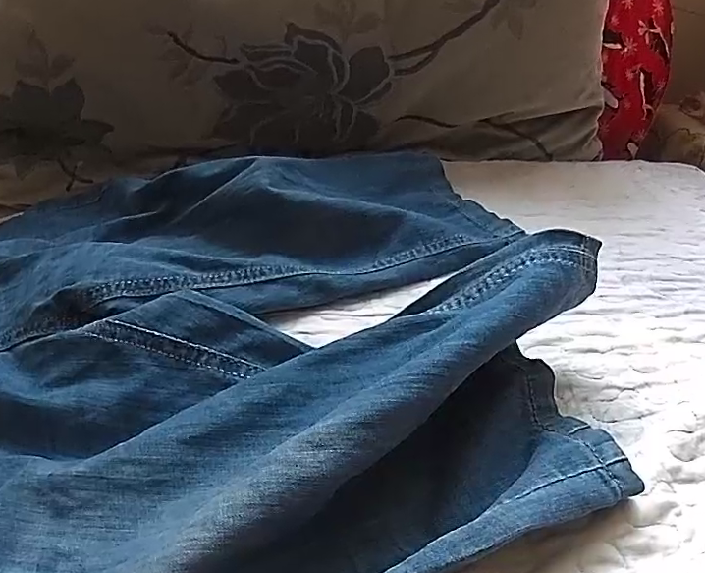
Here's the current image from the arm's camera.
Please report the distance between the lens and the bed near (x=693, y=562). Report lengths in m. Roughly is fine. Number only.
0.20

Is the spot at (x=454, y=251) or the spot at (x=628, y=411) the nearer one?
spot at (x=628, y=411)

Please report the distance between the lens and the spot at (x=195, y=401). Report lengths in m. Roughly is fine. Number only.
0.27

